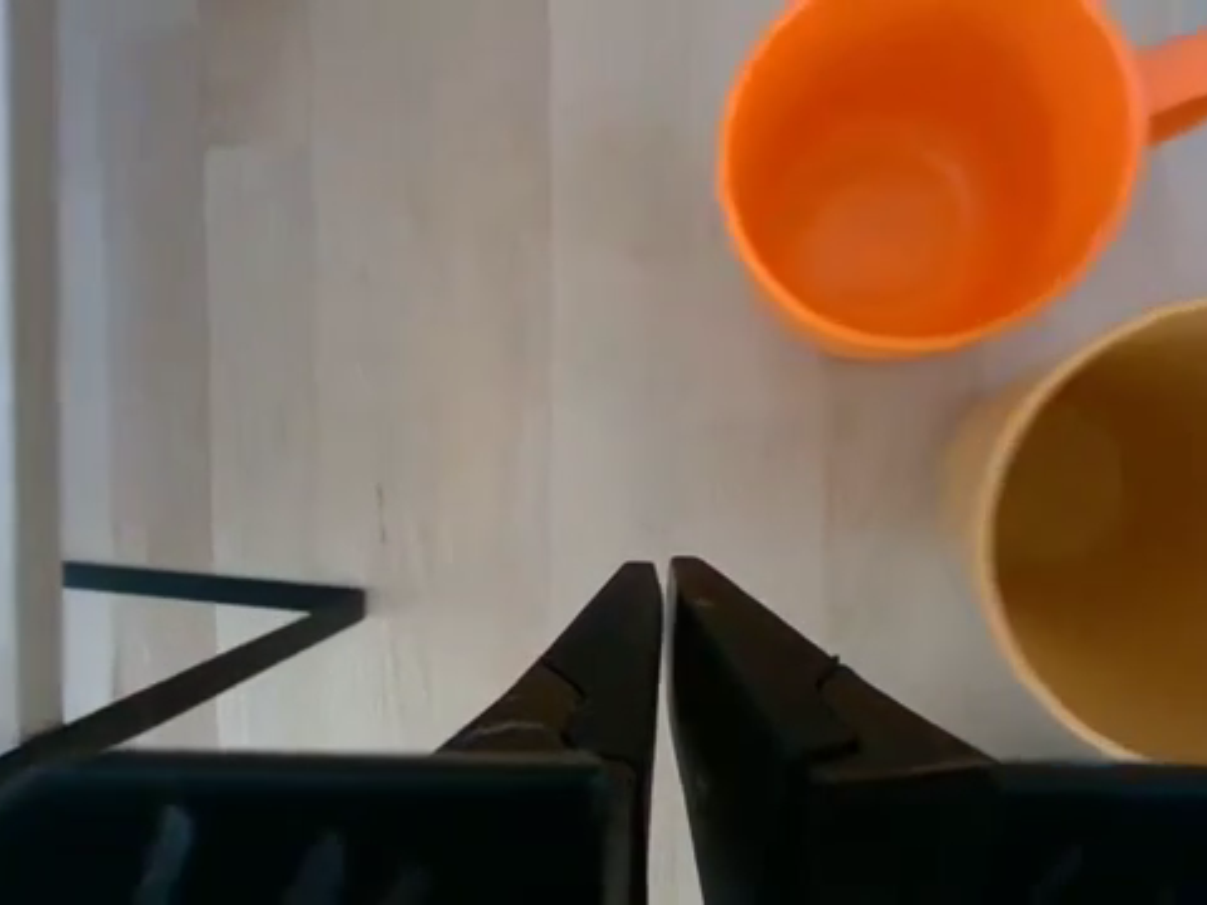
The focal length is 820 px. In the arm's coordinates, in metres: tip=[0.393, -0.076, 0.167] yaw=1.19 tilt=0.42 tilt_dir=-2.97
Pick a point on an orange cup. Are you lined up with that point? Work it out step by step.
Orange cup: pixel (944, 124)
Going straight down, the gripper lands at: (732, 518)
Error right in the picture ≈ 0.063 m
Error up in the picture ≈ 0.118 m
Picture right, in the arm's axes = (cos(yaw), sin(yaw)) = (cos(1.19), sin(1.19)) = (0.372, 0.928)
Picture up, in the arm's axes = (-sin(yaw), cos(yaw)) = (-0.928, 0.372)
Move = error right × picture right + error up × picture up = 0.063 × (0.372, 0.928) + 0.118 × (-0.928, 0.372) = (-0.086, 0.102) m
Goal = tip + move = (0.393, -0.076) + (-0.086, 0.102) = (0.307, 0.026) m
Length of the move = √((-0.086)² + 0.102²) = 0.133 m
Lined up (within 0.02 m)? 0.133 ≥ 0.02, so no
